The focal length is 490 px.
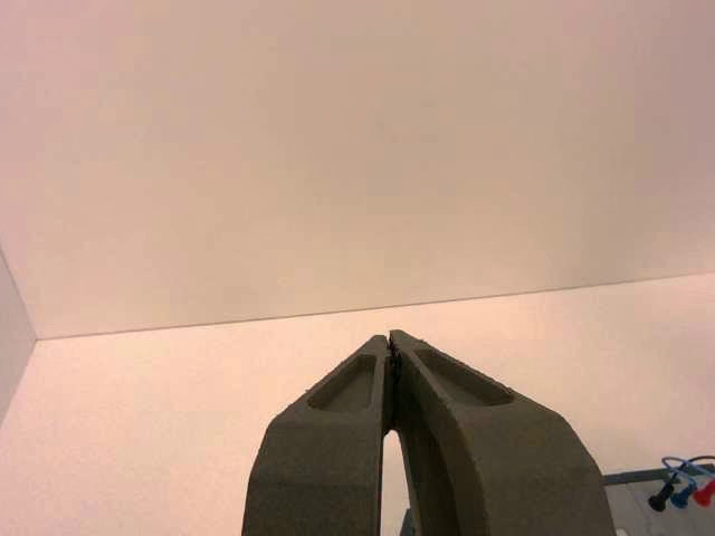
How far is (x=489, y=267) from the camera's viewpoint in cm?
71.6

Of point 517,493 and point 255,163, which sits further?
point 255,163

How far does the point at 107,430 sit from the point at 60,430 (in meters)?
0.052

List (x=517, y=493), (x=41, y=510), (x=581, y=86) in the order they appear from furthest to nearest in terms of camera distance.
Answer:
(x=581, y=86) > (x=41, y=510) > (x=517, y=493)

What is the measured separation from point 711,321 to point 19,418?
0.949 metres

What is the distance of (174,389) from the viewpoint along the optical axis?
587mm

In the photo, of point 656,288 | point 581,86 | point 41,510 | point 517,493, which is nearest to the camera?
point 517,493

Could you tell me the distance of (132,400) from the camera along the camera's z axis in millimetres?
570

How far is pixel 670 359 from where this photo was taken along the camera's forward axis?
668 millimetres

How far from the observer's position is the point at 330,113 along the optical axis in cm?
53.1

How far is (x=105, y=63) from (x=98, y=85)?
0.91 inches

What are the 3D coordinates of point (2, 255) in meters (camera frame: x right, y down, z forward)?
(-0.410, -0.015, 0.554)

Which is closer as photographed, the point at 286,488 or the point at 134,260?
the point at 286,488

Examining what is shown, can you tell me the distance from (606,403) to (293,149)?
49.3 cm

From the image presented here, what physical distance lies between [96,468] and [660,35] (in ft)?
2.589

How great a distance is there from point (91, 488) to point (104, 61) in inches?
16.66

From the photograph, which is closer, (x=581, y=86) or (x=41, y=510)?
(x=41, y=510)

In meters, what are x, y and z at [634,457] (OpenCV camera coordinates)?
(0.314, 0.216, 0.544)

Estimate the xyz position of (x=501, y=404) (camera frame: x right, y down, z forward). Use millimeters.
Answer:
(26, 25, 88)

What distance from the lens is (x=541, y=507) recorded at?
0.068 m

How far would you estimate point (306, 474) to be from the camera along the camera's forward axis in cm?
7.1

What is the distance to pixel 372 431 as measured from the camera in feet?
0.267

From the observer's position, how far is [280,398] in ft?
1.919
